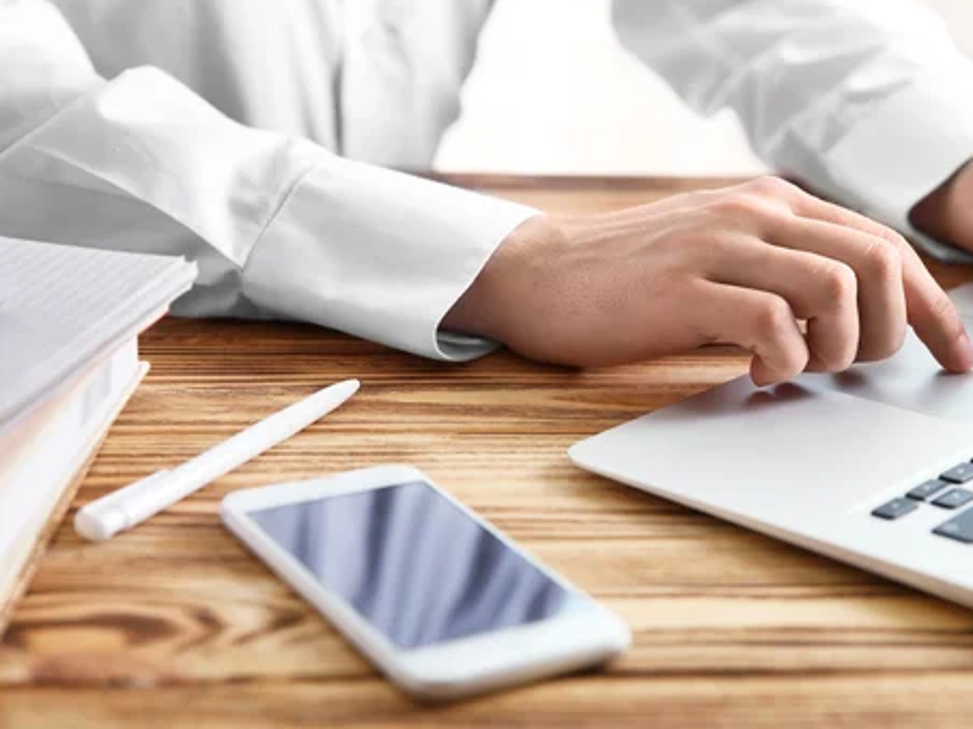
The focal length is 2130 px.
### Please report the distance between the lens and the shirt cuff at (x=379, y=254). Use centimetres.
86 cm

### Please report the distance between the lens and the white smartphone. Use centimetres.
62 cm

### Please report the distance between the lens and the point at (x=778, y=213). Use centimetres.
81 cm

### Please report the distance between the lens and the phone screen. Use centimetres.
63 cm

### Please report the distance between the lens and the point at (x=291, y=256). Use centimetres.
86 cm

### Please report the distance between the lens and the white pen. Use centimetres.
70 cm

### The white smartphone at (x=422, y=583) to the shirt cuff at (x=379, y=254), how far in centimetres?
26 cm

